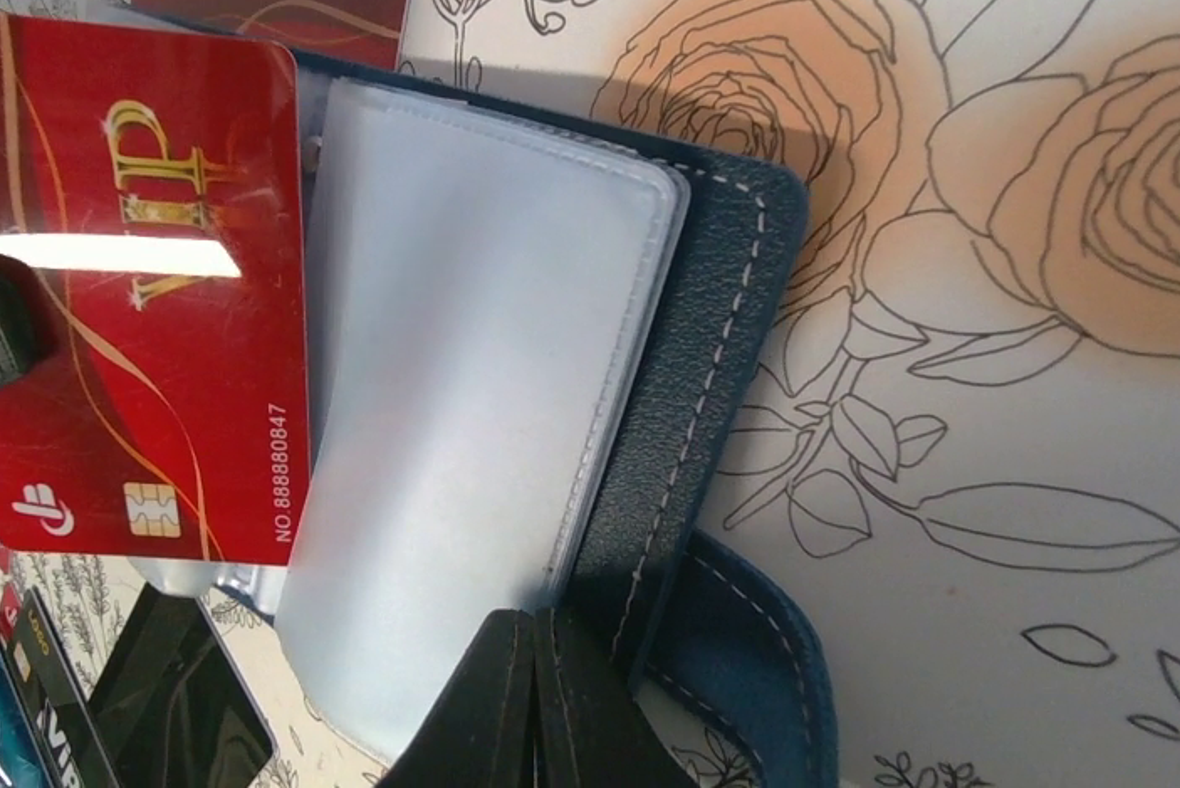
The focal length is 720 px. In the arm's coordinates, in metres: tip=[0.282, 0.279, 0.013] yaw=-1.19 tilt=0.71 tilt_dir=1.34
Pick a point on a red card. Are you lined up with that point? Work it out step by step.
Red card: pixel (94, 131)
Where the gripper would land if lowered vertically: (568, 633)
Error right in the image ≈ -0.050 m
Error up in the image ≈ 0.069 m
Image right, in the arm's axes = (cos(yaw), sin(yaw)) = (cos(-1.19), sin(-1.19)) = (0.372, -0.928)
Image up, in the arm's axes = (-sin(yaw), cos(yaw)) = (0.928, 0.372)
Move = error right × image right + error up × image up = -0.050 × (0.372, -0.928) + 0.069 × (0.928, 0.372) = (0.045, 0.072) m
Target = tip + move = (0.282, 0.279) + (0.045, 0.072) = (0.327, 0.351) m
Length of the move = √(0.045² + 0.072²) = 0.085 m
Lined up (within 0.02 m)? 0.085 ≥ 0.02, so no
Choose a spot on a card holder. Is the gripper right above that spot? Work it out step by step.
Card holder: pixel (494, 225)
Where the gripper would land if lowered vertically: (568, 633)
Error right in the image ≈ -0.004 m
Error up in the image ≈ 0.054 m
Image right, in the arm's axes = (cos(yaw), sin(yaw)) = (cos(-1.19), sin(-1.19)) = (0.372, -0.928)
Image up, in the arm's axes = (-sin(yaw), cos(yaw)) = (0.928, 0.372)
Move = error right × image right + error up × image up = -0.004 × (0.372, -0.928) + 0.054 × (0.928, 0.372) = (0.049, 0.024) m
Target = tip + move = (0.282, 0.279) + (0.049, 0.024) = (0.331, 0.303) m
Length of the move = √(0.049² + 0.024²) = 0.055 m
Lined up (within 0.02 m)? 0.055 ≥ 0.02, so no
